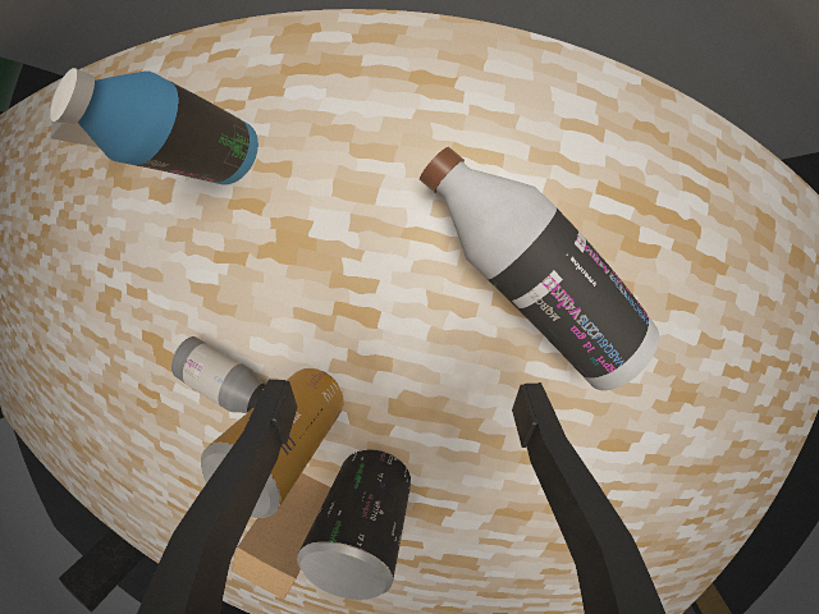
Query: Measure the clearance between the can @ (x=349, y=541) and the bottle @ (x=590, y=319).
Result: 16 cm
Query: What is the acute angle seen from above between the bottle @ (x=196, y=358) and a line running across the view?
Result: 22°
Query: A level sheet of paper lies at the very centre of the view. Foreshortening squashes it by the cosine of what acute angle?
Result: 11°
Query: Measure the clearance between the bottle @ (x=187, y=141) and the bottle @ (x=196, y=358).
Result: 14 cm
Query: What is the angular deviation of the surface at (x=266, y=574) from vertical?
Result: 90°
